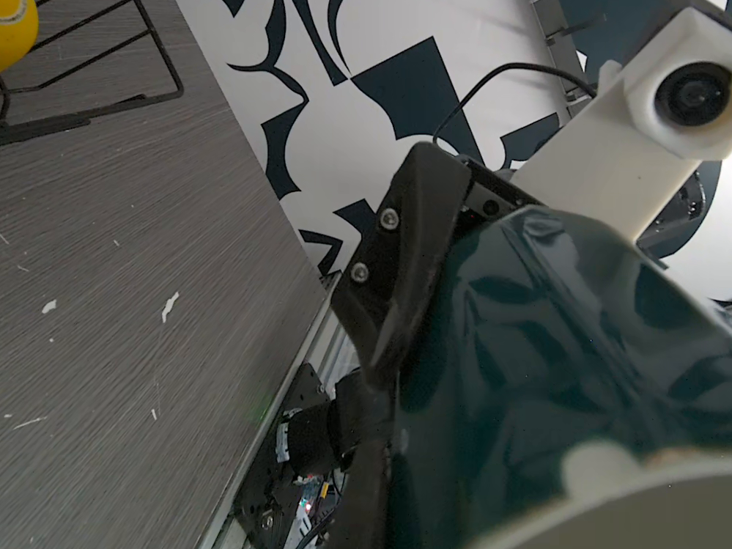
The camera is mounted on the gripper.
**I need to know: is the spot at <100, 476> nearer the camera than the spot at <204, 17> is?**
yes

**What depth would a depth sensor at the camera report for the spot at <124, 196>? In cm, please. Reply in plain English.**
The spot at <124, 196> sits 46.4cm from the camera.

**From where the camera is, is the spot at <120, 174> the more distant one compared to the spot at <184, 13>?**
no

**Give the depth of the spot at <476, 141> relative to the camera. In cm, please. Reply in plain English.**
In camera coordinates, the spot at <476, 141> has a depth of 69.4cm.

